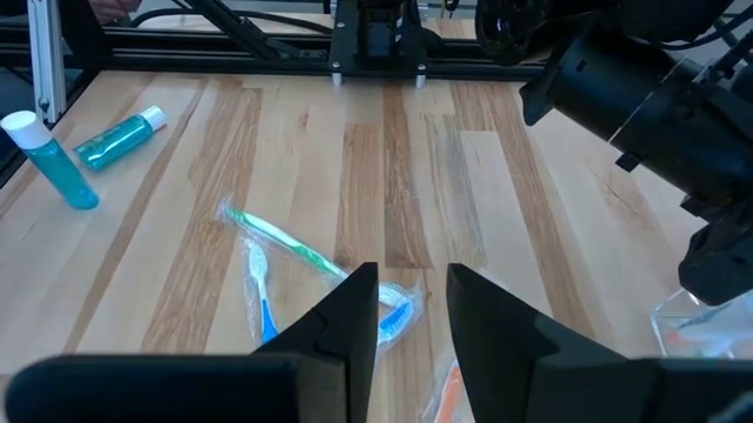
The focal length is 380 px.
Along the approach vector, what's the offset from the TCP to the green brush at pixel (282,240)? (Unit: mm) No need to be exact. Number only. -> 202
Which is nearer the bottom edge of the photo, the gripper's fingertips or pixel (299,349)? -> Pixel (299,349)
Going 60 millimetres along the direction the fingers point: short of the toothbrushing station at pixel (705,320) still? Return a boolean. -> True
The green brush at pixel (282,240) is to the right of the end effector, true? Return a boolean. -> False
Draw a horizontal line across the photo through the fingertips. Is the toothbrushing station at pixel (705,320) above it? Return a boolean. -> False
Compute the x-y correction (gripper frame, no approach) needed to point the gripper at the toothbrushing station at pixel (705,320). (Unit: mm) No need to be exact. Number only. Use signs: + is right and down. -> 230, 116
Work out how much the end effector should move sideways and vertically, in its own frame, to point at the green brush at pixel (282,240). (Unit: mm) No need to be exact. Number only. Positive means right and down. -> -92, 82
